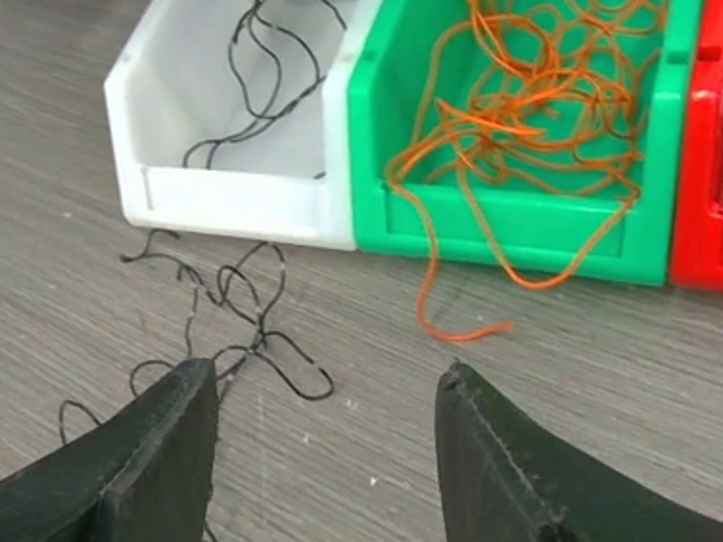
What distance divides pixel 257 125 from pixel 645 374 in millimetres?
232

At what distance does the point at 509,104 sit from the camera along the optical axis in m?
0.373

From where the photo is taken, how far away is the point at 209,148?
1.389 feet

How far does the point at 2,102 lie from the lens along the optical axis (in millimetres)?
525

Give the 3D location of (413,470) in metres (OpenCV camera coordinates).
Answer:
(0.019, 0.076, 0.315)

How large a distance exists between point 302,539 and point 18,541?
0.260 meters

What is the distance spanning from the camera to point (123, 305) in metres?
0.403

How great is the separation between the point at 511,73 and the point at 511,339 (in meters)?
0.135

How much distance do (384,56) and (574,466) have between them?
25.0 cm

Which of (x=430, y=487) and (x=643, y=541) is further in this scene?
(x=430, y=487)

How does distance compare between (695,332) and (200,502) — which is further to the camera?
(695,332)

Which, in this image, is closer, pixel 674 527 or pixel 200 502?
pixel 674 527

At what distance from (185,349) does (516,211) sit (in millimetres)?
166

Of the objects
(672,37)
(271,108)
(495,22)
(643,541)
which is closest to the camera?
(643,541)

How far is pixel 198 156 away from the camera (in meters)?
0.417

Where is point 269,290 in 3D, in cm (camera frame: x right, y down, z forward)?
(-4.2, 0.9, 38.0)

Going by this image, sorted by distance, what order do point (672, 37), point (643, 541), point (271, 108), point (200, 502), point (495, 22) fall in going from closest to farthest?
1. point (643, 541)
2. point (200, 502)
3. point (672, 37)
4. point (495, 22)
5. point (271, 108)

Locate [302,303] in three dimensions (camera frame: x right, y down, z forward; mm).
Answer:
(-27, 15, 370)

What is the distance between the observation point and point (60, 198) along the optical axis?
459 millimetres

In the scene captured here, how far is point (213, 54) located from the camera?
41.7 cm

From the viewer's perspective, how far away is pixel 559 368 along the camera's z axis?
31.8cm

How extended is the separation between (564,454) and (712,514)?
0.680 ft

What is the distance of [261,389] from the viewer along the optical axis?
0.354 meters
